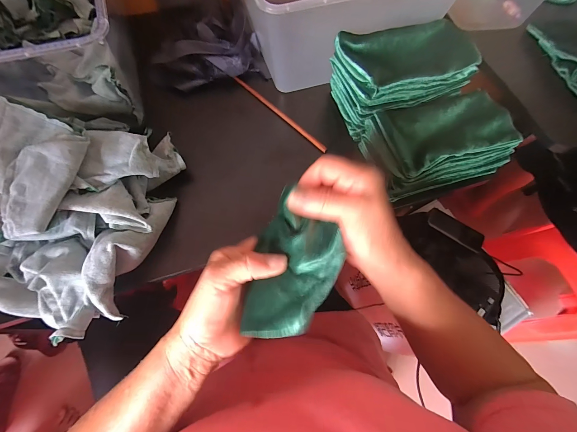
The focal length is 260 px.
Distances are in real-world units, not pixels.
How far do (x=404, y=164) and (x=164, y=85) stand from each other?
0.370 meters

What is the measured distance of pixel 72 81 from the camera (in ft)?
1.057

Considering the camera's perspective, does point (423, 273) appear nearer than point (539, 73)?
Yes

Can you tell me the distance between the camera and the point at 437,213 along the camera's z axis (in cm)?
61.3

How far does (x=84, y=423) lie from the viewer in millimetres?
228

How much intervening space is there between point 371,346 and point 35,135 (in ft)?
1.756

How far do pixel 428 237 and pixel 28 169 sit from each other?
0.691m

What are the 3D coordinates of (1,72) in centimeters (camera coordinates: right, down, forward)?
(-33.6, -16.8, 30.8)

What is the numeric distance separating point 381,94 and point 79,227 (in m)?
0.389

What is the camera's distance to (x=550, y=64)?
0.452 meters

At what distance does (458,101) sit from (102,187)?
1.513ft

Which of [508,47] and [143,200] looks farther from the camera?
[508,47]

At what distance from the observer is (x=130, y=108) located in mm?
354

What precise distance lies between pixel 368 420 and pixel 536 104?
1.898ft

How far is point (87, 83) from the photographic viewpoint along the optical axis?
31.9cm

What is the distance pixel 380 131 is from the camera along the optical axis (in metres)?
0.326

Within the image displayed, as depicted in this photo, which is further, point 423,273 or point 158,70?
point 158,70

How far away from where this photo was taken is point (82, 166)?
11.56 inches

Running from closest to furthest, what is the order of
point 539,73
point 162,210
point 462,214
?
1. point 162,210
2. point 539,73
3. point 462,214

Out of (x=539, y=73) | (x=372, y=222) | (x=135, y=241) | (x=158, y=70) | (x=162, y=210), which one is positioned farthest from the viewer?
(x=539, y=73)

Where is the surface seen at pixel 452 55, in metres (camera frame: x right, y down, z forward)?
(0.217, -0.212, 0.348)

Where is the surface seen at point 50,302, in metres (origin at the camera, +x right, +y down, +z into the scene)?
(-0.252, 0.092, 0.279)

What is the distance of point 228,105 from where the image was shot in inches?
16.31
